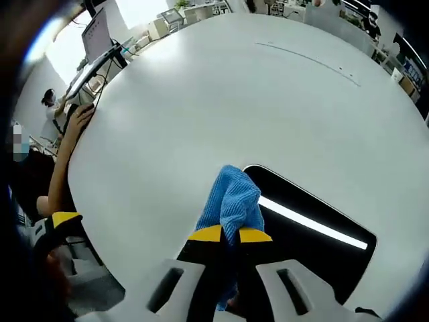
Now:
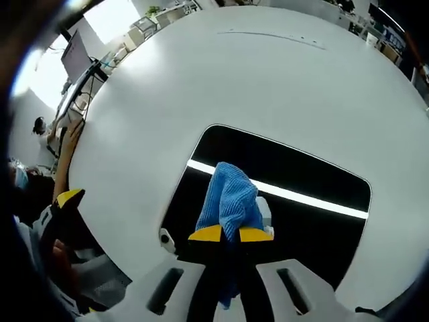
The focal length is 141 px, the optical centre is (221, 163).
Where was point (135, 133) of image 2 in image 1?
[151, 141]
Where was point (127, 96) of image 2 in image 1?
[144, 92]
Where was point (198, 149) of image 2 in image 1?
hidden
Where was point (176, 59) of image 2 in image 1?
[206, 62]
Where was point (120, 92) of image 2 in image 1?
[137, 85]
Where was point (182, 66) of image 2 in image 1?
[214, 73]
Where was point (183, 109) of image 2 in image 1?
[214, 127]
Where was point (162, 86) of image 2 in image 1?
[189, 92]
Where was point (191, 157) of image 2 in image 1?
hidden
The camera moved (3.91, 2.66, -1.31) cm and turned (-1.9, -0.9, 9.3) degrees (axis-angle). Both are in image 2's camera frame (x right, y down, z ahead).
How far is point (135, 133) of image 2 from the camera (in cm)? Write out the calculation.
Same point in image 1: (151, 141)
Lens distortion: too large to triangulate
Depth by eye ≈ 18.5 cm
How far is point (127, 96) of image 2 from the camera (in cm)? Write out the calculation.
Same point in image 1: (144, 92)
Lens distortion: too large to triangulate
Depth by eye ≈ 22.9 cm
